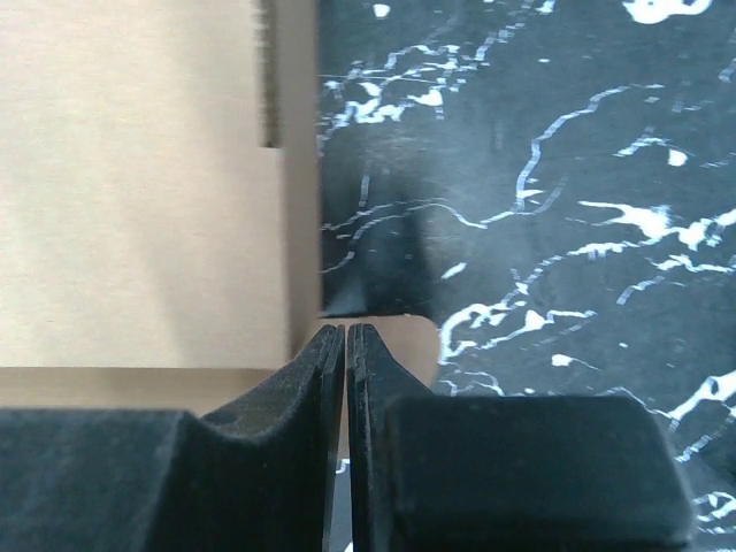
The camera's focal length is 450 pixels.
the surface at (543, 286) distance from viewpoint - 0.184 meters
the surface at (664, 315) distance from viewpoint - 0.184 meters
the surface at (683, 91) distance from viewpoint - 0.168 meters
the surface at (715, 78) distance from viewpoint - 0.167 meters
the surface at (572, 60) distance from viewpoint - 0.167 meters
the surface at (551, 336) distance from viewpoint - 0.187 meters
